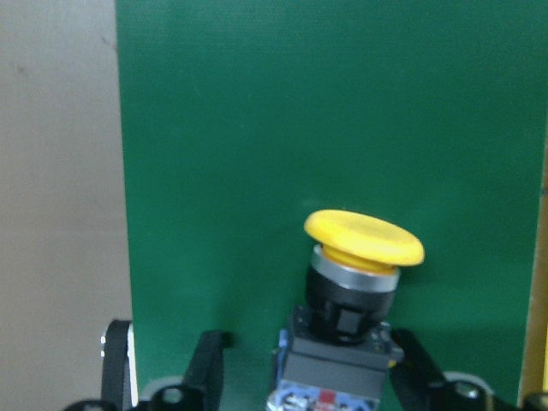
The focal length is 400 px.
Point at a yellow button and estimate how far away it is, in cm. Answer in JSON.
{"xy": [360, 241], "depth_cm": 11.8}
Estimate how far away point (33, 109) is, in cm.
21.1
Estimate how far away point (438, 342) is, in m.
0.151
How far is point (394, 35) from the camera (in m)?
0.134
